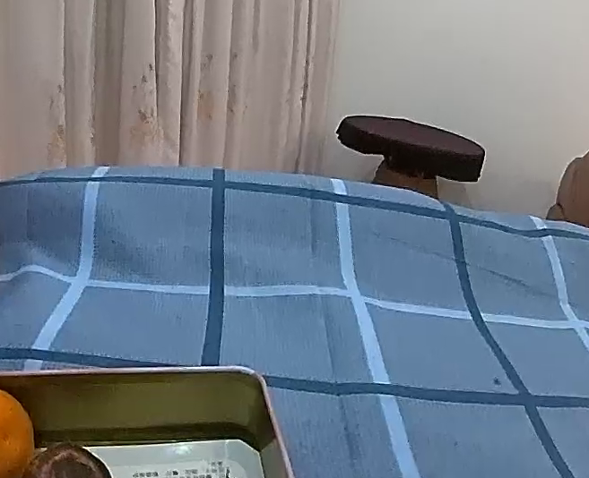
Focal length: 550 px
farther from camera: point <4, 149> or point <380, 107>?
point <380, 107>
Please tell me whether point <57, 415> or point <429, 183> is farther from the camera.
point <429, 183>
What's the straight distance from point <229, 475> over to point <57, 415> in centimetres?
8.6
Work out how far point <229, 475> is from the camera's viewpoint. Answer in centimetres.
23.5
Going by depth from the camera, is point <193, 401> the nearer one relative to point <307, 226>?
Yes.
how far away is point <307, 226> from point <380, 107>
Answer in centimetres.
233.1
